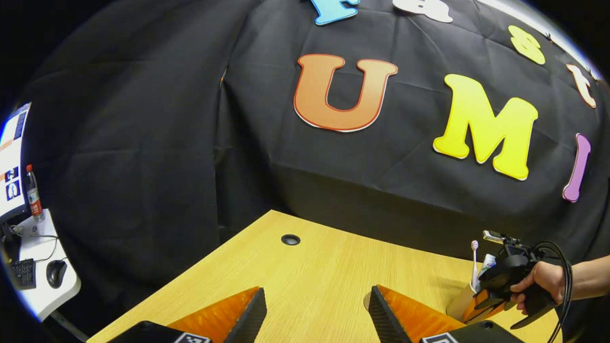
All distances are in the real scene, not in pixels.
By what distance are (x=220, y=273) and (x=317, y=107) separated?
0.575 meters

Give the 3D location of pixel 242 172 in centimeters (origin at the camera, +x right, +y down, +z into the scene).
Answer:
(-22.2, 0.1, 75.3)

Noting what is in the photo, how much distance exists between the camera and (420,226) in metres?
0.577

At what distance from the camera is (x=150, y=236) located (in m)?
0.589

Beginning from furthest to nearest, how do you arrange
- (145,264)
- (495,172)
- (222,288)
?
(145,264), (495,172), (222,288)

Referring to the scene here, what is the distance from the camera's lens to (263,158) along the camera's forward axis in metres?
0.701

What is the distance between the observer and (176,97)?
567 mm

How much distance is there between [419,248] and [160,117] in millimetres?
957

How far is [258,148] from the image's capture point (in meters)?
0.699

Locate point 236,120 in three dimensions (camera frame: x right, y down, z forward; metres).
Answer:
(-0.240, -0.206, 0.713)

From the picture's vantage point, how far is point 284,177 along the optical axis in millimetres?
695

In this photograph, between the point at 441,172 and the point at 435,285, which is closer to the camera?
the point at 435,285

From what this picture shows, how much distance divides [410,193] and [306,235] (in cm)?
34.2

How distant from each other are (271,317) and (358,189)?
1.503 feet

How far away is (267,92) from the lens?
66.4cm

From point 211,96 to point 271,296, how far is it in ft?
2.303

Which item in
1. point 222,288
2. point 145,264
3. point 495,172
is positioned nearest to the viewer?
point 222,288

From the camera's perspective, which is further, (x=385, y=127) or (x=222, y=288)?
(x=385, y=127)

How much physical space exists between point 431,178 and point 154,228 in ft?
3.012

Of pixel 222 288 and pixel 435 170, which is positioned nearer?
pixel 222 288

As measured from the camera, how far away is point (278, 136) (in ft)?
2.234

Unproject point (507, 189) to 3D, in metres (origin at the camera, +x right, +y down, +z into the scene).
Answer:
(0.615, 0.031, 0.443)

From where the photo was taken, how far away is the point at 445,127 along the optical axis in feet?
1.701
